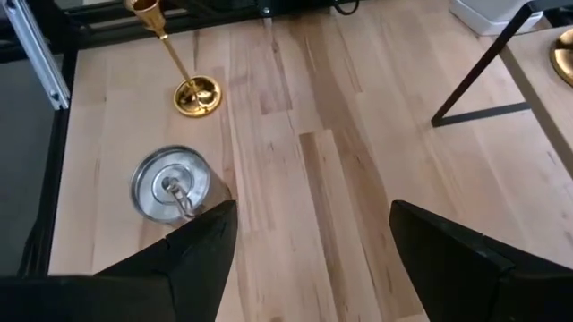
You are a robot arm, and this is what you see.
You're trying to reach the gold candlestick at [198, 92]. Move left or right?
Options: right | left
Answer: left
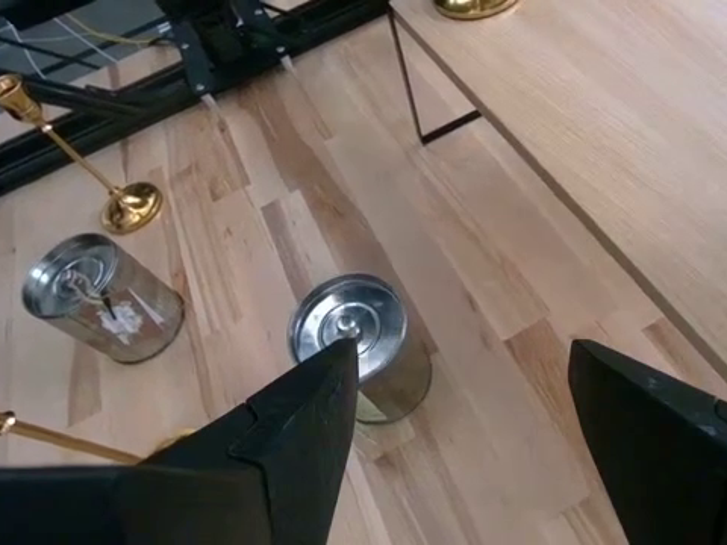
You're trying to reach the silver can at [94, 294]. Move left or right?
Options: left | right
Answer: left
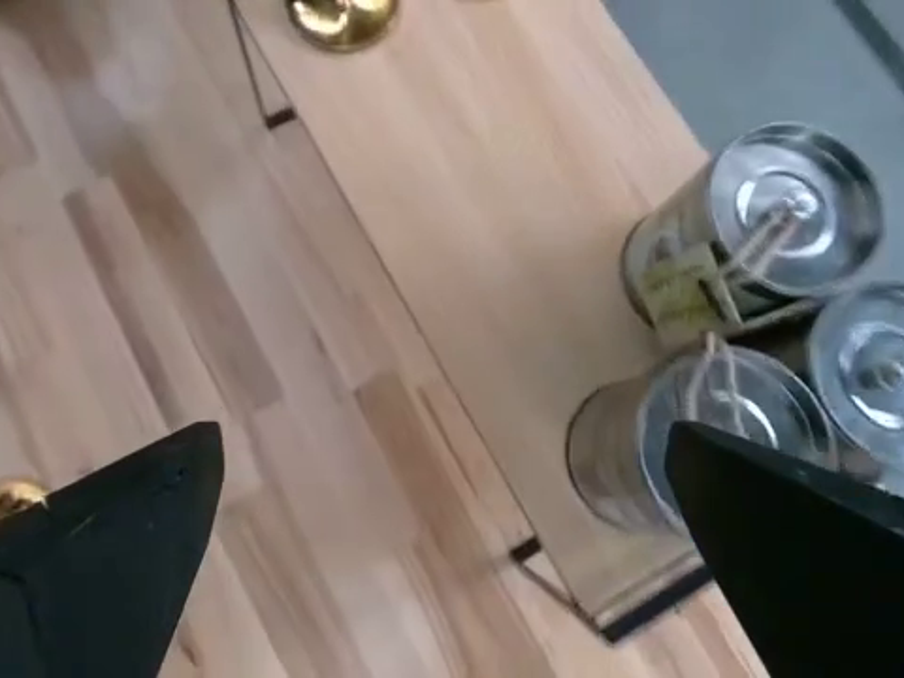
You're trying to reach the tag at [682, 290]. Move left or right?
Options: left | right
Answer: right
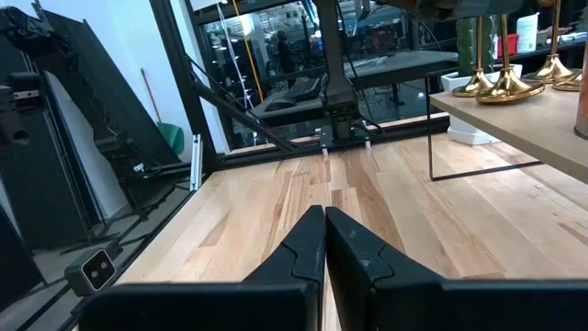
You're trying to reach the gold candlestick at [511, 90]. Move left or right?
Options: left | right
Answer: right
